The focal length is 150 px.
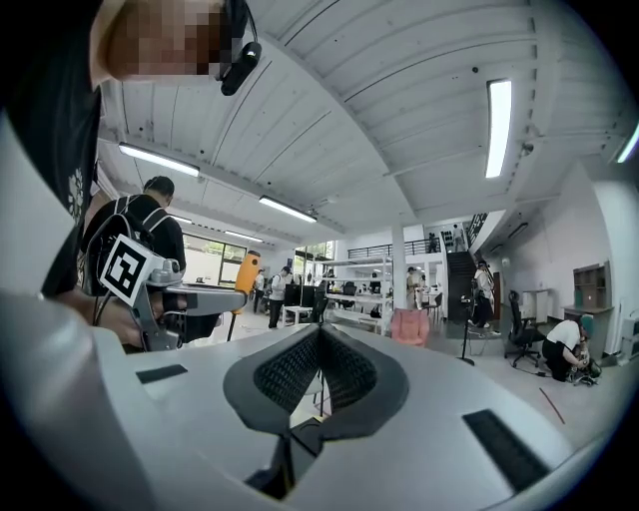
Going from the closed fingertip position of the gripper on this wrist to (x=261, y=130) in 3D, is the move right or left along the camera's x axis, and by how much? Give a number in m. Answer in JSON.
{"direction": "left", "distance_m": 0.710}

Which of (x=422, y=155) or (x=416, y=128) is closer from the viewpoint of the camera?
(x=416, y=128)

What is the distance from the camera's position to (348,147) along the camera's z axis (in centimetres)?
168.9

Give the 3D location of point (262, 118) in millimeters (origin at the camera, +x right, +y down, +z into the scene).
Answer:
(-656, -1472, 1300)

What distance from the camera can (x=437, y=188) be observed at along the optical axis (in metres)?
2.15

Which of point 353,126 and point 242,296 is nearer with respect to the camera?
point 242,296

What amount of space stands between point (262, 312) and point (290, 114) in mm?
5615

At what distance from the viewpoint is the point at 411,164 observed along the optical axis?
1793 millimetres

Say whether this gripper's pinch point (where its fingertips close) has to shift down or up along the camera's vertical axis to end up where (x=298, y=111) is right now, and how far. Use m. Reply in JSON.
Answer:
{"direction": "up", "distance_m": 1.511}

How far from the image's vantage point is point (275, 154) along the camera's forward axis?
1.85m

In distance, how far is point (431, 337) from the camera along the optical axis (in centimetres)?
251.3

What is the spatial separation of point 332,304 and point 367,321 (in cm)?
146.6

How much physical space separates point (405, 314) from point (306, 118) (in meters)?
3.48

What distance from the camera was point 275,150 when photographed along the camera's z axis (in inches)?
70.27

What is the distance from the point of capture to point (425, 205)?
274.5 centimetres

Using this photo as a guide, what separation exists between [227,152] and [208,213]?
8.165 feet

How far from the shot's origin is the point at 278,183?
251.0 centimetres

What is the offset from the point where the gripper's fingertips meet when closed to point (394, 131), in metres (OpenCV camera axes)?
(0.845, -1.408, 1.247)

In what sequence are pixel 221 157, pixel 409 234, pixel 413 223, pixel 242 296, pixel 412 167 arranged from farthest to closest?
pixel 409 234 > pixel 413 223 > pixel 221 157 > pixel 412 167 > pixel 242 296

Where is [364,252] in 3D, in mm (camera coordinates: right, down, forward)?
(1869, 70, 6291)

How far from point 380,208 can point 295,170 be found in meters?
1.98

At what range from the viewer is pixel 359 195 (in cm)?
271.8

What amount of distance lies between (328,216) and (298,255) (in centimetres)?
207.2

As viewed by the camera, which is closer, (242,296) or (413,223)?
(242,296)

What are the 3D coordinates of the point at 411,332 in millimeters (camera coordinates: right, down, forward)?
(1654, 1507, 2314)

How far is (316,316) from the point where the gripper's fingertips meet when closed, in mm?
3071

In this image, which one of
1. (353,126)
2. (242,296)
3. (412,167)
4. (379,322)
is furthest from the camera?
(379,322)
